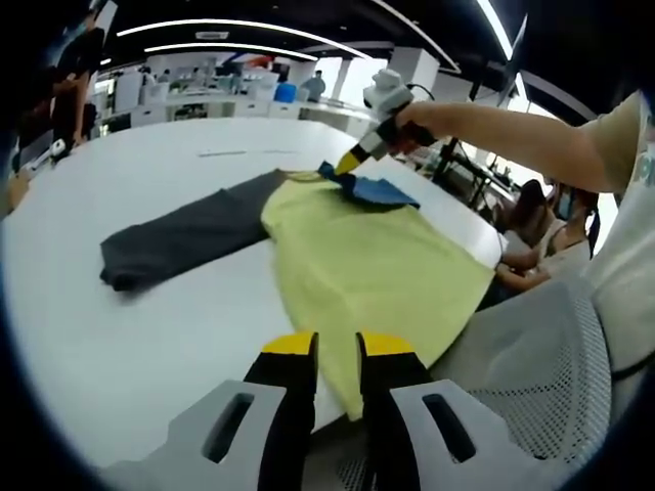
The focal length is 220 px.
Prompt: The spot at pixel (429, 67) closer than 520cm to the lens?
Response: Yep.

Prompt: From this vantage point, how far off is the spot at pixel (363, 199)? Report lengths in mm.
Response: 419mm.

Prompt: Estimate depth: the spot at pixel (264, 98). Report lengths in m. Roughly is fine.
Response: 2.03m.

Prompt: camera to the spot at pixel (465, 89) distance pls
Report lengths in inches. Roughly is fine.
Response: 124in.

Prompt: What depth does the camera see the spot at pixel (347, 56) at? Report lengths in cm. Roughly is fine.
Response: 447cm.

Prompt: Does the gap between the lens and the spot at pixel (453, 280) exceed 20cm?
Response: Yep.

